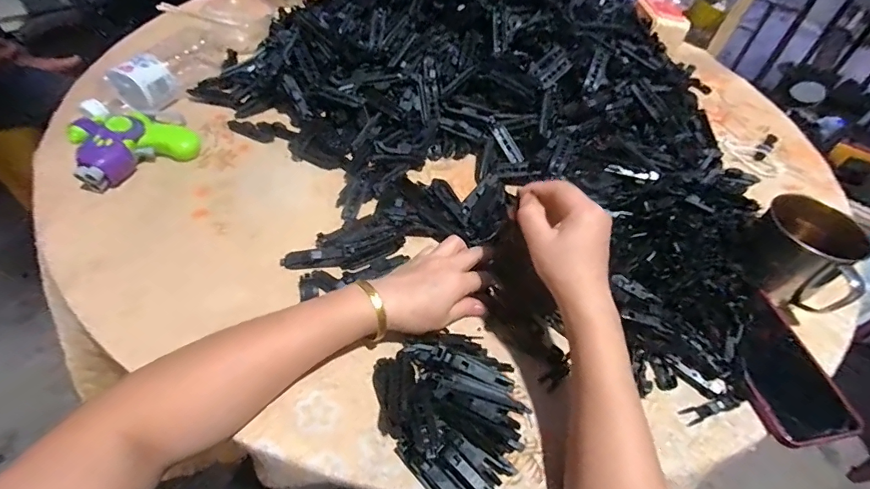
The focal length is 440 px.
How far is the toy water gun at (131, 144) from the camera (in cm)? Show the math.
Opposite edges: (75, 157), (200, 136)
Physical span ≈ 15.2 cm
Span in the image = √((200 − 75)² + (157 − 136)²) = 127 px
Depth = focal length × physical span ÷ span in the image = 440 × 15.2 ÷ 127 = 52.7 cm
